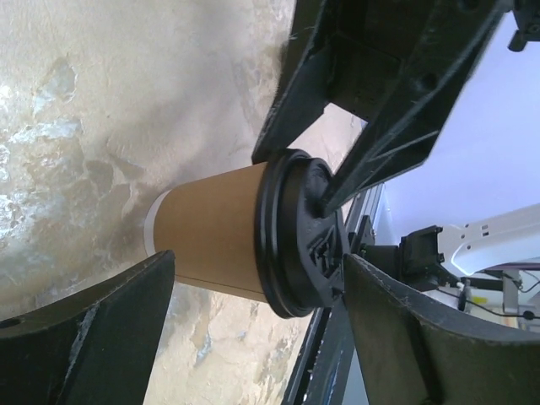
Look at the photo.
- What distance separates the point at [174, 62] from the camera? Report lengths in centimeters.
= 22.7
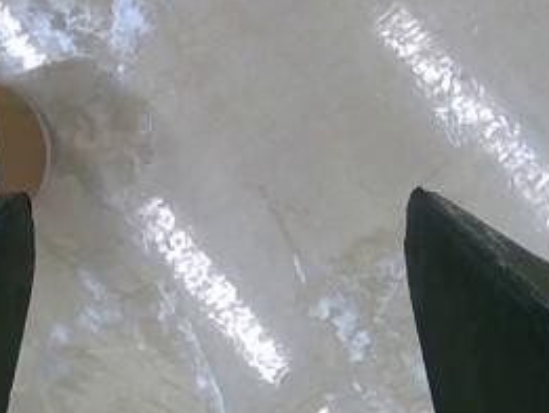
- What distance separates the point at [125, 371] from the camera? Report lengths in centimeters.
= 37.1
